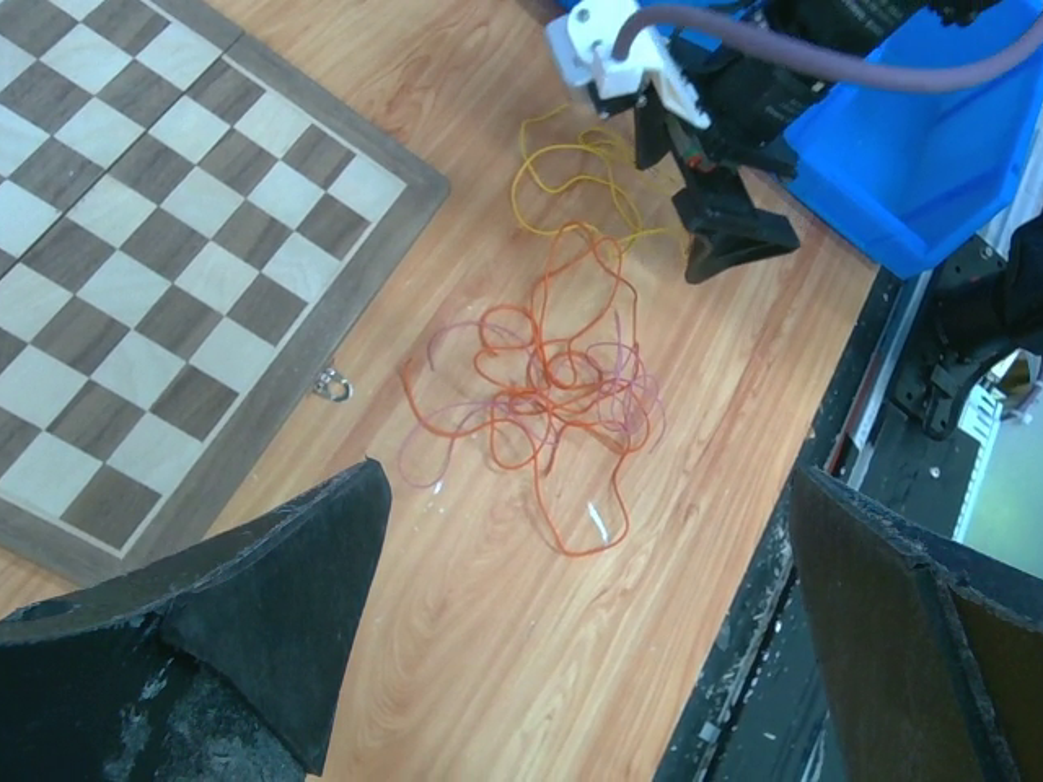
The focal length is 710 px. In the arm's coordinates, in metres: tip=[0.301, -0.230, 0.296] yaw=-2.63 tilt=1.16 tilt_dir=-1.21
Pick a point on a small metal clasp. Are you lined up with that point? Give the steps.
Small metal clasp: at (331, 383)
Spot straight below the gripper: (418, 538)
Offset right in the picture ≈ -0.057 m
Offset up in the picture ≈ 0.087 m
Picture right, in the arm's axes = (cos(yaw), sin(yaw)) = (cos(-2.63), sin(-2.63)) = (-0.872, -0.490)
Picture up, in the arm's axes = (-sin(yaw), cos(yaw)) = (0.490, -0.872)
Move = offset right × picture right + offset up × picture up = -0.057 × (-0.872, -0.490) + 0.087 × (0.490, -0.872) = (0.092, -0.048) m
New position = tip + move = (0.301, -0.230) + (0.092, -0.048) = (0.393, -0.278) m
Length of the move = √(0.092² + (-0.048)²) = 0.104 m
Lined up (within 0.02 m)? 0.104 ≥ 0.02, so no
